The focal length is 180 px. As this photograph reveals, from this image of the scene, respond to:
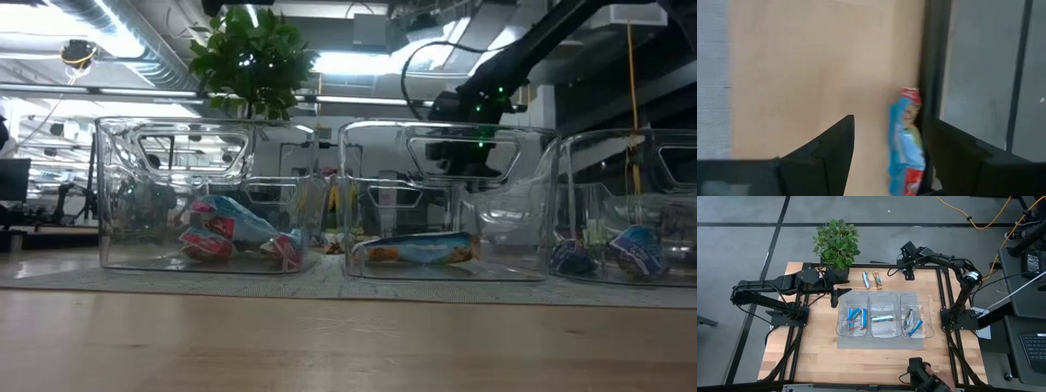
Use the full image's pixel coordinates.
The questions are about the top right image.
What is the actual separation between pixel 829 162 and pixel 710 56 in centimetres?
14.1

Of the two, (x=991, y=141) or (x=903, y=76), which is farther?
(x=991, y=141)

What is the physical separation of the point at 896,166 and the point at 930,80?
0.088 m

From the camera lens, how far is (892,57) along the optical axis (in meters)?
0.171

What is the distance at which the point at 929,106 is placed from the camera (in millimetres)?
160

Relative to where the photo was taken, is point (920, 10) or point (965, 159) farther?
point (920, 10)

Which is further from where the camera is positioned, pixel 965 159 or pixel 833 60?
pixel 833 60

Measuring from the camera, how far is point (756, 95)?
0.147m

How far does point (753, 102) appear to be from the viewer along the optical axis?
147mm

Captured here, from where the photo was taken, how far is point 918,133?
157mm

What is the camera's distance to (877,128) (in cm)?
17.6

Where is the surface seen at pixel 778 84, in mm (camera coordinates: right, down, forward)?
(-80, -11, 150)

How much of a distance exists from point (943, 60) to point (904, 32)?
46 millimetres

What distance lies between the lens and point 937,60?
6.17 inches

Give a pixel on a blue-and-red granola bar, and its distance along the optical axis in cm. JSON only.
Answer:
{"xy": [907, 143], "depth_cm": 15.3}

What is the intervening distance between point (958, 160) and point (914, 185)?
0.343ft

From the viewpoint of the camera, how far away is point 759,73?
14.5cm

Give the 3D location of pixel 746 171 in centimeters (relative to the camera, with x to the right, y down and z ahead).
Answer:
(-2.3, 1.4, 3.3)
